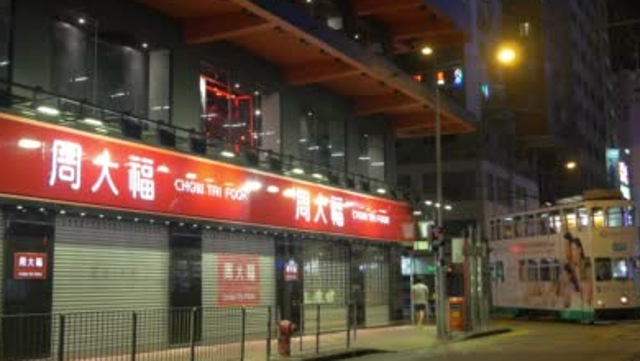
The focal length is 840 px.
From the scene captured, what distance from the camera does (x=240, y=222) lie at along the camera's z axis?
22991 millimetres

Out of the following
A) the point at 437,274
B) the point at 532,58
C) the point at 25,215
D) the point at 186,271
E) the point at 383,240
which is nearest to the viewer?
the point at 25,215

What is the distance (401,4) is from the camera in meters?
28.4

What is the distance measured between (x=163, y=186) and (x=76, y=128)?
10.4 ft

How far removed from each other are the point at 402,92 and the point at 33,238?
16.8m

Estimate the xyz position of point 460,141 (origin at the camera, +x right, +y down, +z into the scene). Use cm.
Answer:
(1021, -282, 6166)

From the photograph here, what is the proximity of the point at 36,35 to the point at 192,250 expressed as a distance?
23.5ft

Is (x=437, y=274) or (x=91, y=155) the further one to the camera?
(x=437, y=274)

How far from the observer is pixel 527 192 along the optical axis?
71.7 m

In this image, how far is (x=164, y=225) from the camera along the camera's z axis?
21.1 metres

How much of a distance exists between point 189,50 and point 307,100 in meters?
7.01

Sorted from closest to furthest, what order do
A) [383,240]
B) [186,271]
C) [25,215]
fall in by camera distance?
[25,215] < [186,271] < [383,240]

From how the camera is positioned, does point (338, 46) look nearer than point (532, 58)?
Yes

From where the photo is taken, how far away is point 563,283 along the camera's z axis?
116 feet

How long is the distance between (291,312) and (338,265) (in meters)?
3.92

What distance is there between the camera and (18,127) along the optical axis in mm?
15810

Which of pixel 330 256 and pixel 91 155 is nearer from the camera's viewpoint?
pixel 91 155

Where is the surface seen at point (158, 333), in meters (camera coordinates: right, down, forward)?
(-3.52, 3.33, 18.33)

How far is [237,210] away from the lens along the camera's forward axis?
2282cm

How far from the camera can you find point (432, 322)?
113 feet

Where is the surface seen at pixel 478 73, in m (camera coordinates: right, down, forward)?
(11.36, -7.72, 60.62)

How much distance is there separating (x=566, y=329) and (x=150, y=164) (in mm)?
18667

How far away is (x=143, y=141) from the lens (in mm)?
19263
